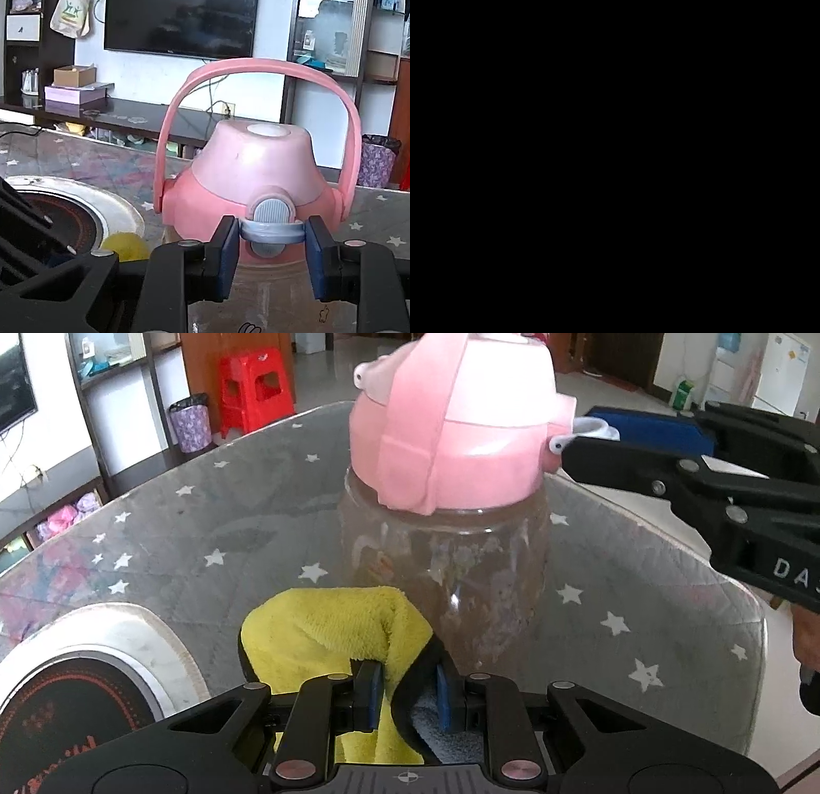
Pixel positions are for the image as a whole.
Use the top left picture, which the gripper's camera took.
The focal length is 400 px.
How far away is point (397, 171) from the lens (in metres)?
2.277

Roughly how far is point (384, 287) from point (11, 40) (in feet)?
9.930

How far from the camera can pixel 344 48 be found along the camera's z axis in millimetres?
1958

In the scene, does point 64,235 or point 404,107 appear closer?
point 64,235

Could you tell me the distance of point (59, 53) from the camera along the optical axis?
8.848 ft

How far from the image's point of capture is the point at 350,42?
188.5 cm

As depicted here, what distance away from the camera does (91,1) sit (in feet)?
8.682

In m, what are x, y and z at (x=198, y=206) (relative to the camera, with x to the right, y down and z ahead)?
(-0.003, 0.017, 0.174)

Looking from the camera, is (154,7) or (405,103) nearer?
(405,103)

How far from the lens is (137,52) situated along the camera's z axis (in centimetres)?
264.5

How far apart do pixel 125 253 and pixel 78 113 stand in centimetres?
242.0

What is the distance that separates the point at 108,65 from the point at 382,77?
6.168ft

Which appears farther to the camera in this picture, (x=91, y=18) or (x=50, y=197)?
(x=91, y=18)

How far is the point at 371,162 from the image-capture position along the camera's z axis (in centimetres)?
212.0

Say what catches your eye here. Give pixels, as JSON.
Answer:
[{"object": "lid latch", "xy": [273, 226]}]

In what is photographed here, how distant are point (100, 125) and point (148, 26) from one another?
741 mm

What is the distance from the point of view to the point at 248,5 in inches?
91.59

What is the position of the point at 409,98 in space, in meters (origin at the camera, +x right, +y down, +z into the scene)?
(1.236, -0.405, 2.168)
